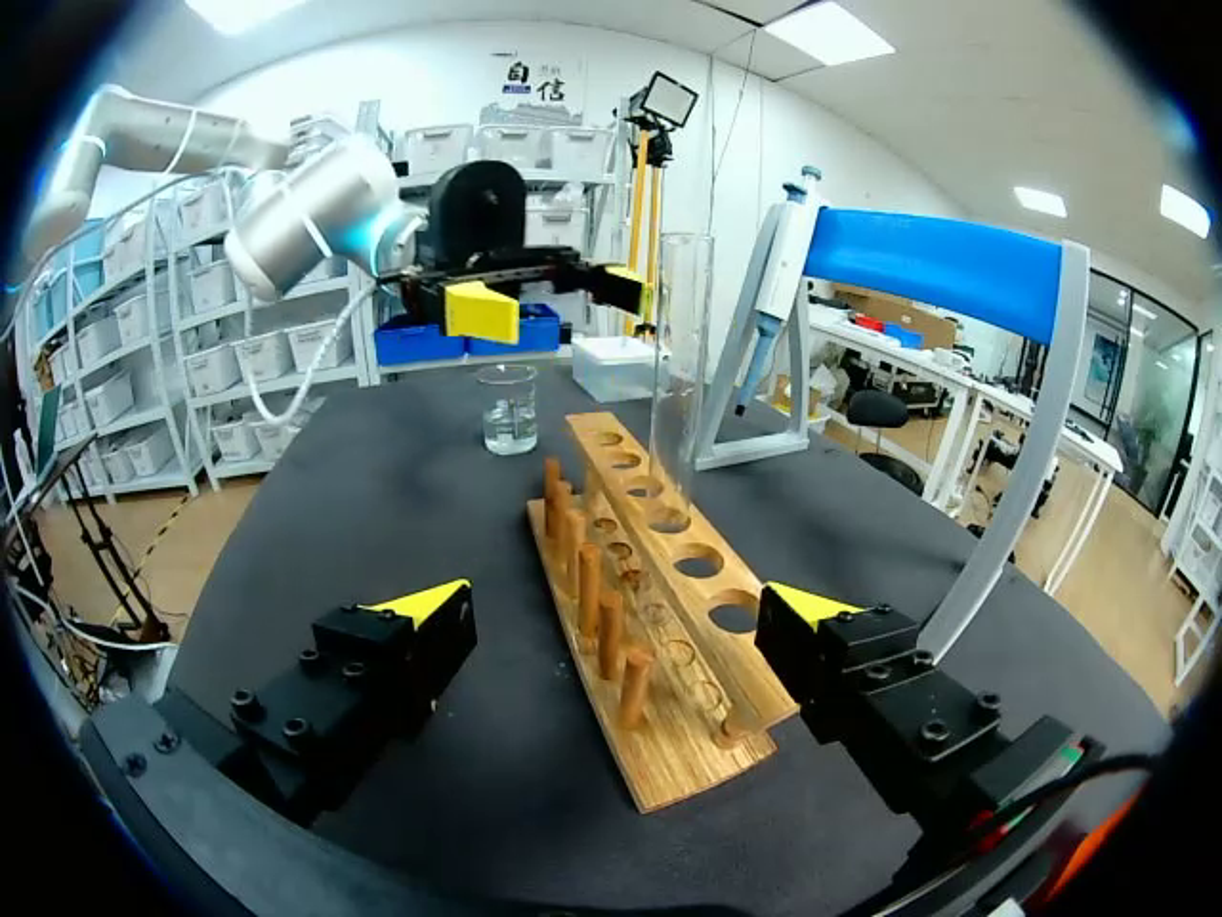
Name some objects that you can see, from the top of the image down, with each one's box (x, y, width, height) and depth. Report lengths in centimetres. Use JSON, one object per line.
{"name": "white storage bin", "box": [393, 124, 81, 52], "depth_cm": 123.6}
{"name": "white storage bin", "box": [477, 126, 67, 44], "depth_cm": 138.4}
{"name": "white storage bin", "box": [546, 126, 67, 52], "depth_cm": 145.1}
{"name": "white storage bin", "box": [525, 208, 63, 42], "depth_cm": 151.8}
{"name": "blue plastic bin", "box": [468, 304, 93, 51], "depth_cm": 169.3}
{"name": "blue plastic bin", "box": [374, 317, 92, 50], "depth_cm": 151.1}
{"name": "white storage bin", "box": [286, 319, 67, 54], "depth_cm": 139.6}
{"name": "white storage bin", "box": [573, 336, 82, 67], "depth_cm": 54.7}
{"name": "glass beaker", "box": [477, 363, 61, 92], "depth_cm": 40.0}
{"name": "black office chair", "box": [846, 390, 78, 107], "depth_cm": 130.9}
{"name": "wooden test tube rack", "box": [527, 413, 269, 399], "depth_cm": 16.4}

